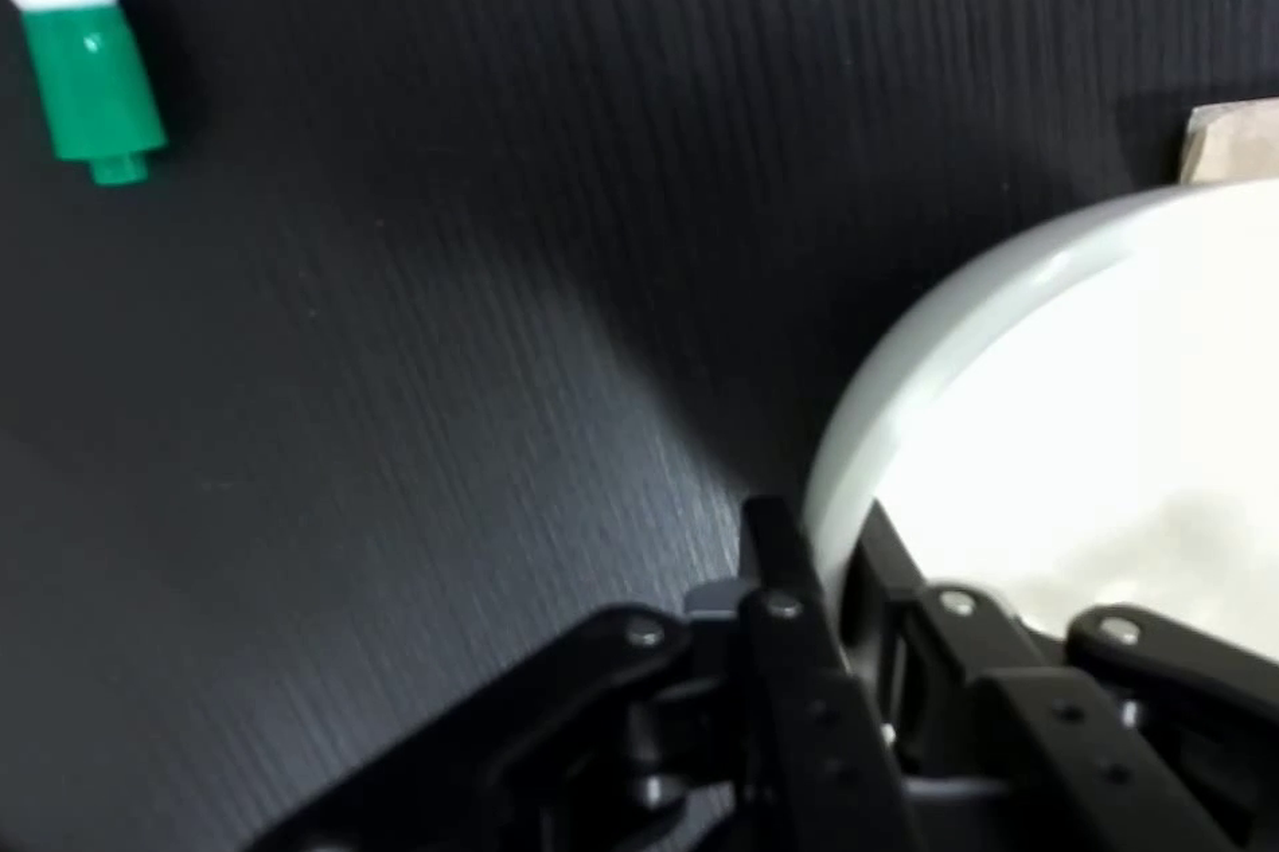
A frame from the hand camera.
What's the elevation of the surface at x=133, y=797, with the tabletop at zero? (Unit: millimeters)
0 millimetres

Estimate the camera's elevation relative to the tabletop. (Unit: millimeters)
189 millimetres

